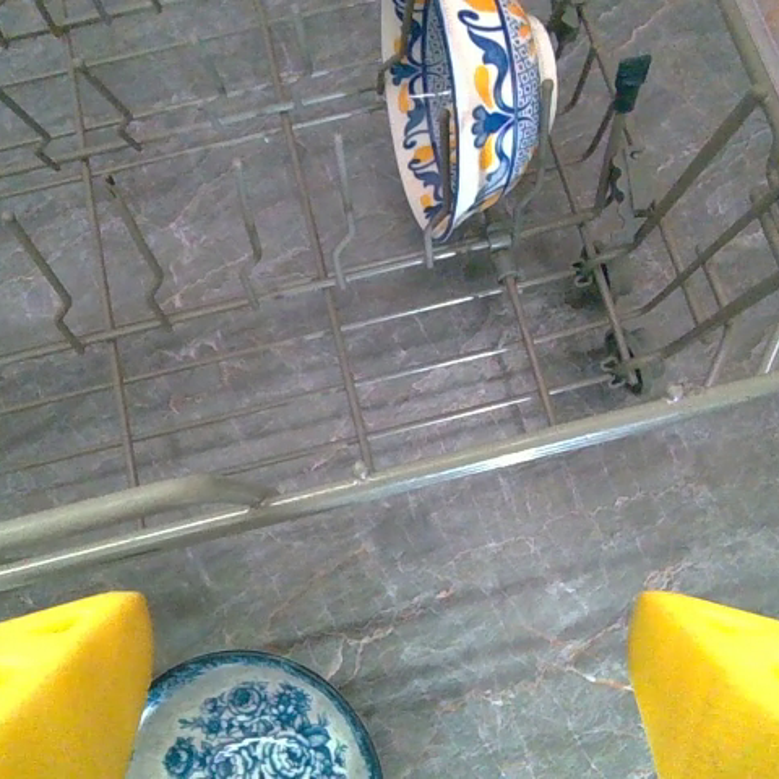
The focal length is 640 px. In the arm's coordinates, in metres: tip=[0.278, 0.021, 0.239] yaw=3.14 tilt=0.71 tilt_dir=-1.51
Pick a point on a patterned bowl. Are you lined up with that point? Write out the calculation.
Patterned bowl: pixel (481, 55)
Spot straight below the gripper: (415, 573)
Gap right in the image ≈ 0.028 m
Gap up in the image ≈ 0.182 m
Image right, in the arm's axes = (cos(yaw), sin(yaw)) = (cos(3.14), sin(3.14)) = (-1.000, 0.002)
Image up, in the arm's axes = (-sin(yaw), cos(yaw)) = (-0.002, -1.000)
Move = gap right × image right + gap up × image up = 0.028 × (-1.000, 0.002) + 0.182 × (-0.002, -1.000) = (-0.028, -0.182) m
Target = tip + move = (0.278, 0.021) + (-0.028, -0.182) = (0.250, -0.161) m
Length of the move = √((-0.028)² + (-0.182)²) = 0.184 m
Lined up (within 0.02 m)? 0.184 ≥ 0.02, so no
